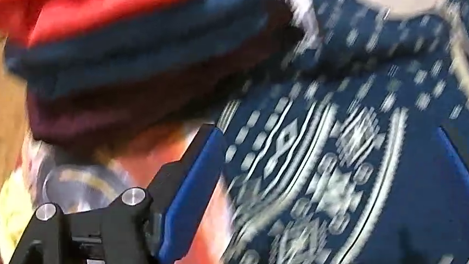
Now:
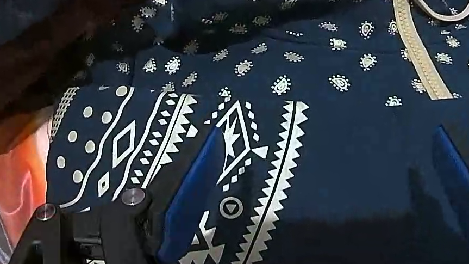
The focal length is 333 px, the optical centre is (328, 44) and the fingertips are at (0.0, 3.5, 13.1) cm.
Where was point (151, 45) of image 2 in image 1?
[293, 76]
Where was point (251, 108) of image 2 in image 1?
[375, 110]
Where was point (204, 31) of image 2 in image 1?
[334, 68]
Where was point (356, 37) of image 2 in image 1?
[430, 75]
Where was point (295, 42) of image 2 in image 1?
[392, 78]
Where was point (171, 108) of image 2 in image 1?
[320, 113]
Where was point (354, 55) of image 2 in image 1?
[430, 86]
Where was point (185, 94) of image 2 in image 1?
[329, 104]
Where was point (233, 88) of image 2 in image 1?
[358, 103]
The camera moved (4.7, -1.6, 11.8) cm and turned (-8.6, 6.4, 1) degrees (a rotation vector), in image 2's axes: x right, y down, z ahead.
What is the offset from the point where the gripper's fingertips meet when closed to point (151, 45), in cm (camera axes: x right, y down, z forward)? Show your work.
In image 1: (293, 76)
Lens distortion: too large to triangulate
Depth ≈ 19.2 cm
Right of the camera ≈ -11.3 cm
Down from the camera ≈ 0.1 cm
Offset = (right, down, depth) - fingertips = (-11.3, 0.1, 19.2) - (0.0, 3.5, 13.1) = (-11.3, -3.4, 6.1) cm
If I closed now, would that point be between the fingertips? no
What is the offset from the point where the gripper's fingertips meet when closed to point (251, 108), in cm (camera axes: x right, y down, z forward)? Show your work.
In image 1: (375, 110)
Lens distortion: small
With the camera's turn undone = (375, 110) rotated by (8.6, -6.4, -1) degrees = (338, 58)
Shift in x = 338 - 251 = 87 px
Pixels from centre = 338 - 328 = 10 px
Depth = (focal length × move right - pixels from centre × move ahead) / shift = (333 × 4.7 - 10 × 11.8) / 87 = (1565.1 - 118) / 87 = 1447.1 / 87 = 16.6 cm
Right of the camera ≈ -4.0 cm
Down from the camera ≈ 3.3 cm
Offset = (right, down, depth) - fingertips = (-4.0, 3.3, 16.6) - (0.0, 3.5, 13.1) = (-4.0, -0.2, 3.5) cm
If I closed now, would that point be between the fingertips? no
